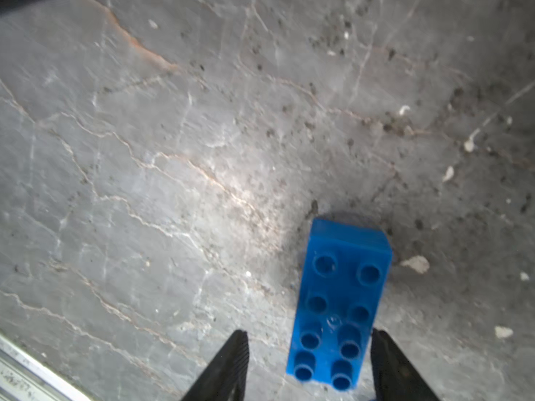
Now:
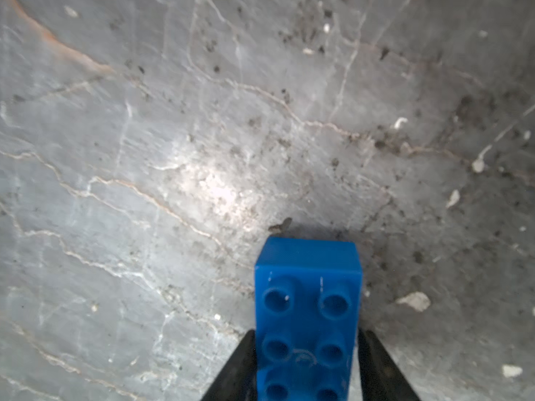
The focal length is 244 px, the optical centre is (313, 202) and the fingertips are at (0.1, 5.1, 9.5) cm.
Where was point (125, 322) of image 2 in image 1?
[172, 276]
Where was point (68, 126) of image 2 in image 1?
[142, 111]
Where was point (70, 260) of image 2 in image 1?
[133, 221]
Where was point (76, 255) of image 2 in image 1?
[138, 217]
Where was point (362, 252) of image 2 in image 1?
[371, 219]
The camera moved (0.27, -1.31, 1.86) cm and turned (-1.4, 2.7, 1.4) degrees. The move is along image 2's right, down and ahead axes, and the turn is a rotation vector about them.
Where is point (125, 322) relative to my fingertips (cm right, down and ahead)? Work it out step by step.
In image 1: (172, 276)
Lens distortion: small
Corrected for the turn = (172, 276) rotated by (1.4, -2.7, -1.4) degrees = (159, 275)
Shift in y = 275 - 322 = -47 px
Pixels from centre = 275 - 202 = 73 px
Depth = (focal length * move down - pixels from centre * move ahead) / shift = (244 * (-1.31) - 73 * 1.86) / (-47) = (-319.64 - 135.78) / (-47) = -455.42 / (-47) = 9.7 cm
Right of the camera ≈ -7.5 cm
Down from the camera ≈ 4.5 cm
From the fingertips = (right, down, depth) - fingertips = (-7.5, 4.5, 9.7) - (0.1, 5.1, 9.5) = (-7.6, -0.6, 0.2) cm
Would the fingertips close on that exact spot? no
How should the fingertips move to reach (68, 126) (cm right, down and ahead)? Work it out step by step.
In image 1: (142, 111)
Lens distortion: small
Corrected for the turn = (142, 111) rotated by (1.4, -2.7, -1.4) degrees = (120, 105)
Shift in x = 120 - 68 = 52 px
Pixels from centre = 120 - 313 = -193 px
Depth = (focal length * move right - pixels from centre * move ahead) / shift = (244 * 0.27 - (-193) * 1.86) / 52 = (65.88 - (-358.98)) / 52 = 424.86 / 52 = 8.2 cm
Right of the camera = (x - centre x) * depth / focal length = (68 - 313) * 8.2 / 244 = -8.2 cm
Down from the camera = (y - centre y) * depth / focal length = (126 - 202) * 8.2 / 244 = -2.6 cm
From the fingertips = (right, down, depth) - fingertips = (-8.2, -2.6, 8.2) - (0.1, 5.1, 9.5) = (-8.3, -7.7, -1.3) cm
Would the fingertips close on that exact spot? no
